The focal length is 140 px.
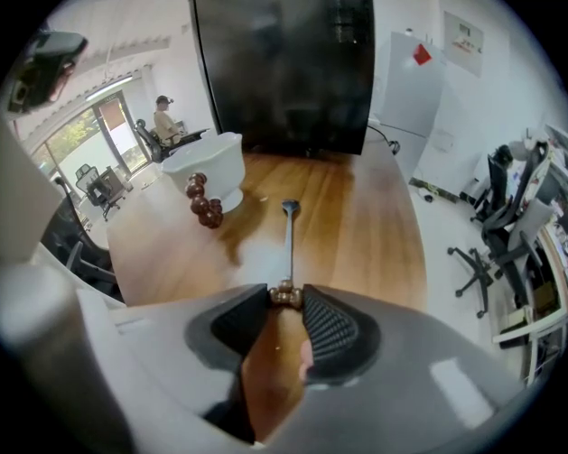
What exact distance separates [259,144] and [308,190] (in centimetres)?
19.9

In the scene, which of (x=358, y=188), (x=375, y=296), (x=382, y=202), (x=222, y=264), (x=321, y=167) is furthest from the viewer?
(x=321, y=167)

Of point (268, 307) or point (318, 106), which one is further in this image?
point (318, 106)

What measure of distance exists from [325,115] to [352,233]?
0.209 m

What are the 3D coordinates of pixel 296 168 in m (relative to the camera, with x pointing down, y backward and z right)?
(-0.112, -0.246, 0.024)

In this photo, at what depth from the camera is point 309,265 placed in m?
0.125

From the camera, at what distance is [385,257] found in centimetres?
12.0

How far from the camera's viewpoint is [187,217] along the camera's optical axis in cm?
18.6

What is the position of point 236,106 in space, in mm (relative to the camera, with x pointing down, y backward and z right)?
(-269, -233, -109)

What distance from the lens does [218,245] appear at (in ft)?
0.489

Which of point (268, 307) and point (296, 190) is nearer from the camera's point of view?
point (268, 307)

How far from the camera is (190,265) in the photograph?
13.3cm

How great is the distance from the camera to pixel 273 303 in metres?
0.110

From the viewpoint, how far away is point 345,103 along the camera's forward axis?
0.161 metres

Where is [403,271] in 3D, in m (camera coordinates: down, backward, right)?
(0.046, -0.107, 0.119)

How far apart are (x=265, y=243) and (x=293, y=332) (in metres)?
0.089

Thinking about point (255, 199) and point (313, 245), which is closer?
point (313, 245)

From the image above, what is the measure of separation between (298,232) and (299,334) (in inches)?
3.89

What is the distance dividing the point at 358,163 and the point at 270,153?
0.664 feet

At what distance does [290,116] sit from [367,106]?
140 millimetres

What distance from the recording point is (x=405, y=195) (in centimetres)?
17.4

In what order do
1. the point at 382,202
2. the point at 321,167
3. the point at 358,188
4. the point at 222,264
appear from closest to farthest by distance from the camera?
the point at 222,264 < the point at 382,202 < the point at 358,188 < the point at 321,167

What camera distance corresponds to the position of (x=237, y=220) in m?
0.171
